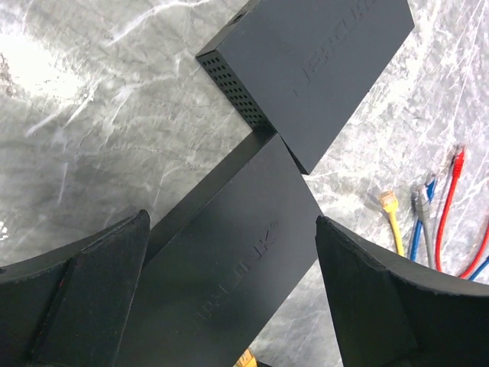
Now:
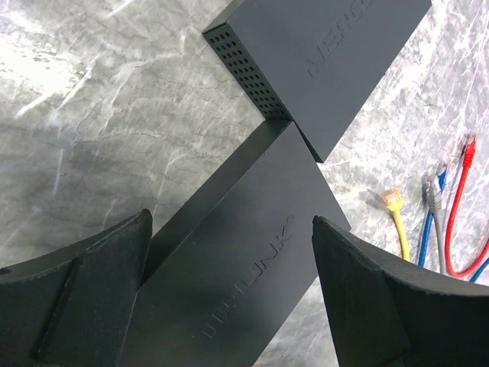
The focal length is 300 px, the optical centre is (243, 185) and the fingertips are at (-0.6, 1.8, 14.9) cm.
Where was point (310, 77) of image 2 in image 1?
[296, 96]
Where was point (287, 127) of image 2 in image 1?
[272, 138]
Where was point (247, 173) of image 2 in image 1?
[232, 180]
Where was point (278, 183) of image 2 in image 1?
[264, 193]
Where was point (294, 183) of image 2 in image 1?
[280, 193]
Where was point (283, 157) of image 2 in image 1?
[270, 169]
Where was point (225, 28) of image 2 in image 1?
[215, 54]
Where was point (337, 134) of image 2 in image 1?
[323, 147]
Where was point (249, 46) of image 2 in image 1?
[236, 69]
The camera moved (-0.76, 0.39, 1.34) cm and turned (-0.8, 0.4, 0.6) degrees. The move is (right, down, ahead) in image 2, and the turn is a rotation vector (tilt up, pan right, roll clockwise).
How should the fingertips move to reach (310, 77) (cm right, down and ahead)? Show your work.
In image 1: (296, 96)
Lens distortion: small
Corrected for the turn = (296, 96) rotated by (0.8, -0.4, -0.6) degrees = (293, 91)
Disparity in x = 293 - 310 = -17 px
Pixels from centre = 293 - 243 = 50 px
Depth = (focal length × move right - pixels from centre × move ahead) / disparity = (300 × (-0.76) - 50 × 1.34) / (-17) = (-228 - 67) / (-17) = -295 / (-17) = 17.4 cm
Right of the camera = (x - centre x) × depth / focal length = (310 - 243) × 17.4 / 300 = 3.9 cm
Down from the camera = (y - centre y) × depth / focal length = (77 - 185) × 17.4 / 300 = -6.3 cm
Offset = (right, down, depth) - fingertips = (3.9, -6.3, 17.4) - (-0.6, 1.8, 14.9) = (4.5, -8.1, 2.5) cm
Between the fingers? no
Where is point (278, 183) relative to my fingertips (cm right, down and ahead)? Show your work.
In image 1: (264, 193)
Lens distortion: small
Corrected for the turn = (264, 193) rotated by (0.8, -0.4, -0.6) degrees = (262, 189)
Disparity in x = 262 - 278 = -16 px
Pixels from centre = 262 - 243 = 19 px
Depth = (focal length × move right - pixels from centre × move ahead) / disparity = (300 × (-0.76) - 19 × 1.34) / (-16) = (-228 - 25.46) / (-16) = -253.46 / (-16) = 15.8 cm
Right of the camera = (x - centre x) × depth / focal length = (278 - 243) × 15.8 / 300 = 1.8 cm
Down from the camera = (y - centre y) × depth / focal length = (183 - 185) × 15.8 / 300 = -0.1 cm
Offset = (right, down, depth) - fingertips = (1.8, -0.1, 15.8) - (-0.6, 1.8, 14.9) = (2.4, -1.9, 0.9) cm
Between the fingers? no
